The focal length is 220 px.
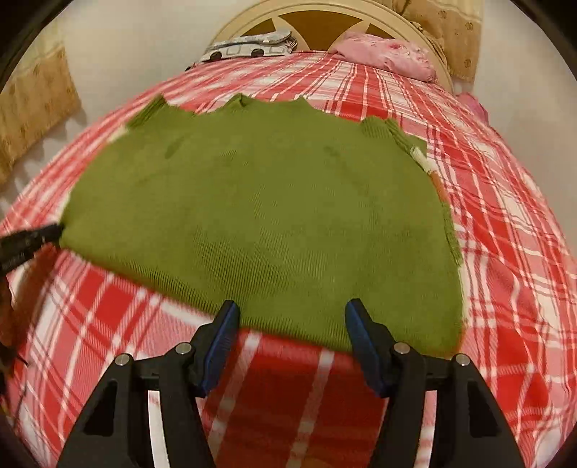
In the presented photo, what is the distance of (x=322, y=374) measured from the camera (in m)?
0.092

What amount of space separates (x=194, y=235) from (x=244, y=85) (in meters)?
0.481

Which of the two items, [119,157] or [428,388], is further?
[119,157]

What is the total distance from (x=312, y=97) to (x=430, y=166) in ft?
0.935

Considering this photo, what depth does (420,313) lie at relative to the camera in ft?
0.339

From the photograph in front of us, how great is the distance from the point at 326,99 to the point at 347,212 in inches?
12.80

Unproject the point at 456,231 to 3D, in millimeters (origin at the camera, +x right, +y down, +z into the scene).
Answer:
(145, -15, 154)

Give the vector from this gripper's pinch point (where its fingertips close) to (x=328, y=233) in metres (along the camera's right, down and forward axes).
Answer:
(0.022, -0.046, 0.007)

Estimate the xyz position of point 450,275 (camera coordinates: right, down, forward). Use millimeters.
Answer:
(100, 17, 112)

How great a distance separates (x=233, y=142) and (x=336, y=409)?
0.241m

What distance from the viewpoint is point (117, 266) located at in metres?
0.127

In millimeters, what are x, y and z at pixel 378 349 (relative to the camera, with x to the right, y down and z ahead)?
(34, 38, 74)

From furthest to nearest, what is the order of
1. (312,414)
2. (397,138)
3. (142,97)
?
(142,97) > (397,138) > (312,414)

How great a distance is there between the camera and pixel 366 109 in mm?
285

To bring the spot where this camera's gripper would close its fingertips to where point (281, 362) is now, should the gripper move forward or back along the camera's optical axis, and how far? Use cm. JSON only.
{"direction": "back", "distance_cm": 3.3}

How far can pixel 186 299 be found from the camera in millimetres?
115

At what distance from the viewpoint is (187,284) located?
0.390 ft

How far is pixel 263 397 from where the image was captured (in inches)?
3.35

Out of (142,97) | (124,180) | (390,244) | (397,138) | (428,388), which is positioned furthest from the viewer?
(142,97)

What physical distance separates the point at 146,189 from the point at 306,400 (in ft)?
0.664

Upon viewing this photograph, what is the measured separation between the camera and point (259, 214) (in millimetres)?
144

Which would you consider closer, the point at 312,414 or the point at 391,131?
the point at 312,414

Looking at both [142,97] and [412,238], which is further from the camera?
[142,97]

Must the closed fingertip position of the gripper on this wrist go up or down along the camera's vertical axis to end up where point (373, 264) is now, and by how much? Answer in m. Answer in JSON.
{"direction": "up", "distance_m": 0.027}

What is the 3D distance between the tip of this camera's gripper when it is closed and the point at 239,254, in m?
0.046

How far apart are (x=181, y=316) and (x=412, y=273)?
0.450 feet

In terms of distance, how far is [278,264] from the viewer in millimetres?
126
